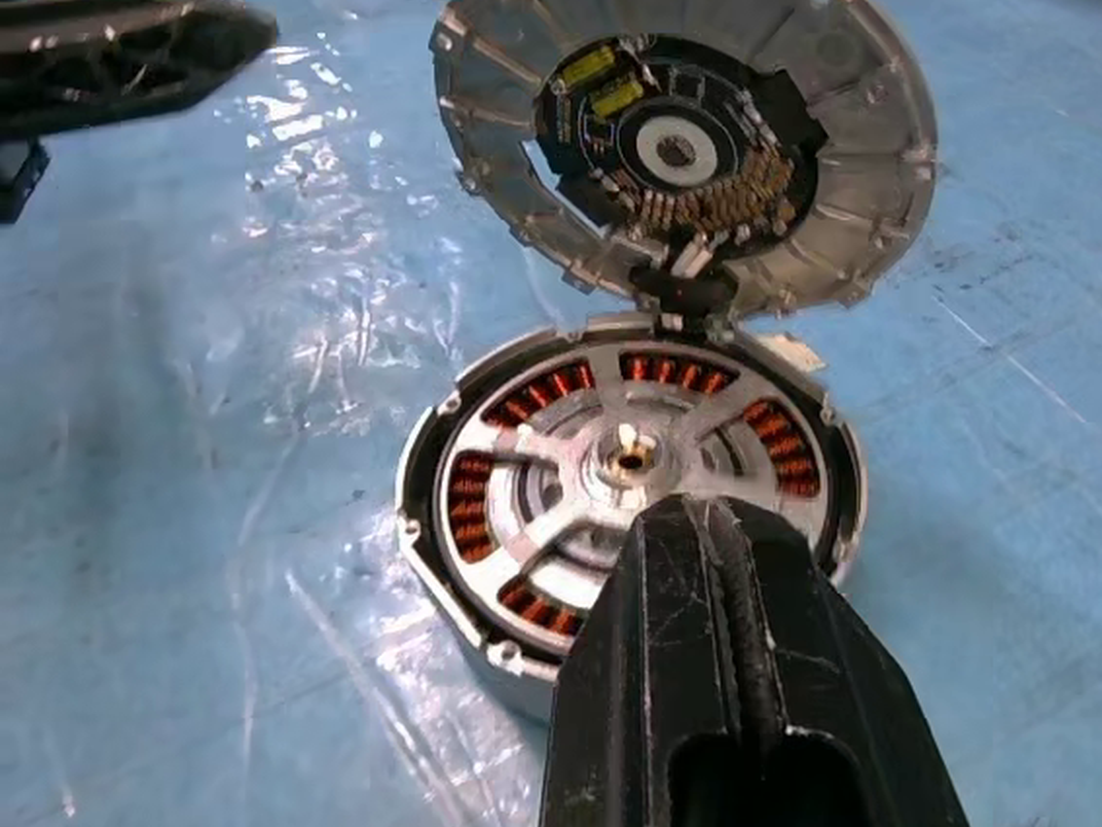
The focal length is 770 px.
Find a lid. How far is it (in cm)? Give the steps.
Location: (707, 141)
Edges: (452, 144), (935, 144)
Size in pixels = 935 - 452 = 483 px
Actual size ~ 8.4 cm
Depth = focal length * actual size / size in pixels = 770 * 8.4 / 483 = 13.4 cm
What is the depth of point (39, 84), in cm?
15.0
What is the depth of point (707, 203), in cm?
14.8
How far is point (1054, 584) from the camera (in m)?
0.17
